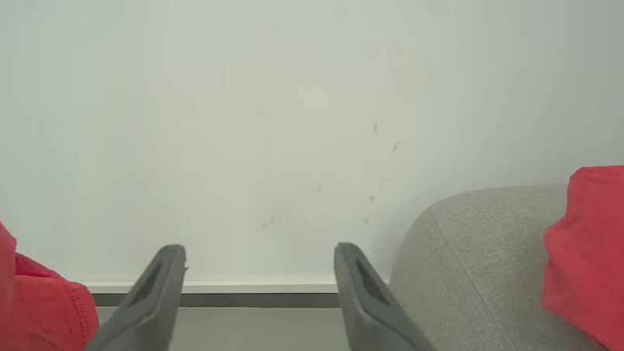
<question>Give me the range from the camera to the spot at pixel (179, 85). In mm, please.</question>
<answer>Roughly 588 millimeters from the viewpoint.</answer>
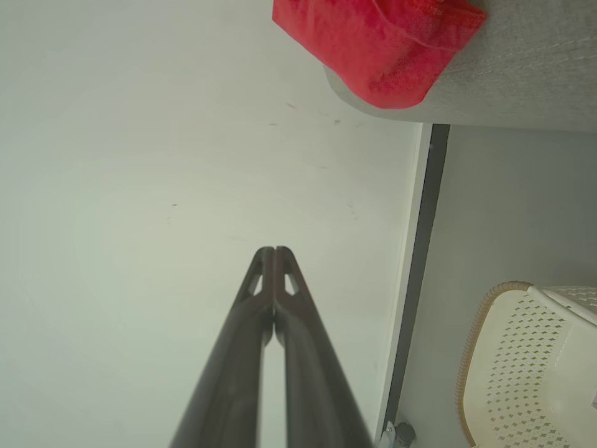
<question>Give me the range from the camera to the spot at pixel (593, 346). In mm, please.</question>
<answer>Roughly 392 millimeters from the viewpoint.</answer>
